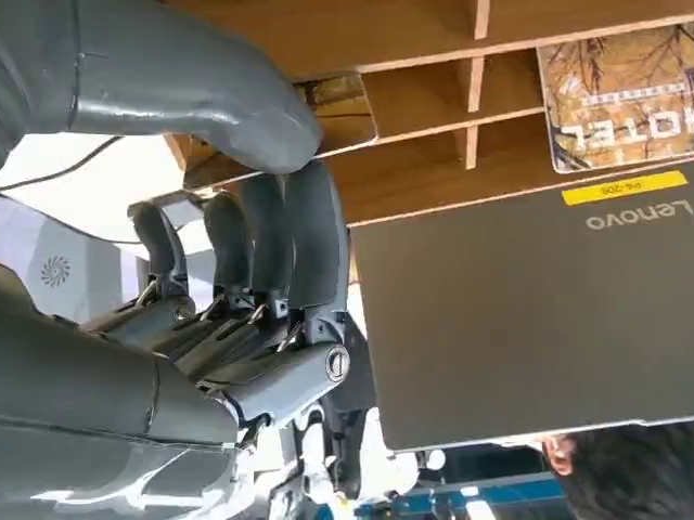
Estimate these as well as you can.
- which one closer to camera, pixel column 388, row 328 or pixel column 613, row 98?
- Pixel column 613, row 98 is the nearer one.
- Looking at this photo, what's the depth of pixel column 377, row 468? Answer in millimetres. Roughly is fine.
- It's 1873 millimeters away.
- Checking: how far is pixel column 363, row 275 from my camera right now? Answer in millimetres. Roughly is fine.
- Somewhere near 323 millimeters.
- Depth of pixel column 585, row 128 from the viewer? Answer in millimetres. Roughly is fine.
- 169 millimeters.
